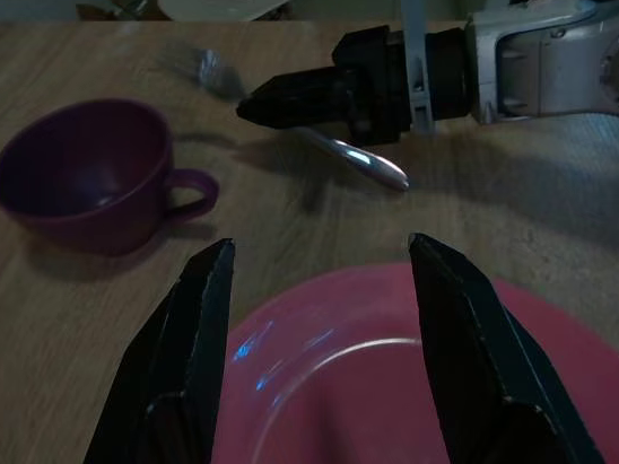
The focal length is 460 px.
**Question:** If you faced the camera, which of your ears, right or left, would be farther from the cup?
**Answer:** left

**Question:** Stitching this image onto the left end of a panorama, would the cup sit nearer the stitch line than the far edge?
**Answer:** no

